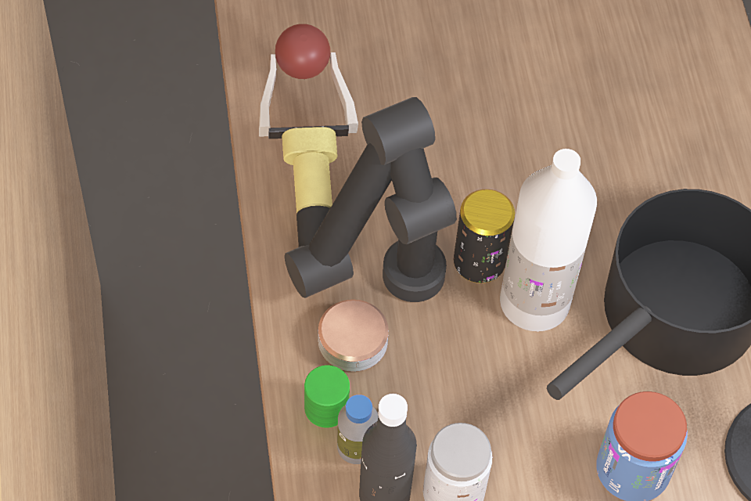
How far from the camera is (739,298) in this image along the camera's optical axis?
7.176ft

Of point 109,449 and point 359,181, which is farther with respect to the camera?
point 109,449

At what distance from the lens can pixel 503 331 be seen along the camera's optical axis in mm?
2156

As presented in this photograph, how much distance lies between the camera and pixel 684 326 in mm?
2164

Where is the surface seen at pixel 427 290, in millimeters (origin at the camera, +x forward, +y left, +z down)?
(2151, -64, 49)

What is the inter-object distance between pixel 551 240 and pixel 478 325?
223 mm

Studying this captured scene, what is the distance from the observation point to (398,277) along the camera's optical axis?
7.056ft

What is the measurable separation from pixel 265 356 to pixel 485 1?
2.055 feet

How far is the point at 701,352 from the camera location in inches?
81.83

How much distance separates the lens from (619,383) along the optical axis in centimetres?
212.4

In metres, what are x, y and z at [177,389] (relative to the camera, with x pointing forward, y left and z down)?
(3.122, 0.353, 0.247)

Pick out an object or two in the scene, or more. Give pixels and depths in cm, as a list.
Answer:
- pot (680,283): 219.6 cm

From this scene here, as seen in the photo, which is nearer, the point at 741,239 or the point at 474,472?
the point at 474,472

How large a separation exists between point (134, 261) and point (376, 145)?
4.382 ft

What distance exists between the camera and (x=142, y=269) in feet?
10.653

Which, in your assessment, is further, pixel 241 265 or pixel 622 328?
pixel 241 265

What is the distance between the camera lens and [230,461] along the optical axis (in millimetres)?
3054

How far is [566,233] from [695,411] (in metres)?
0.309
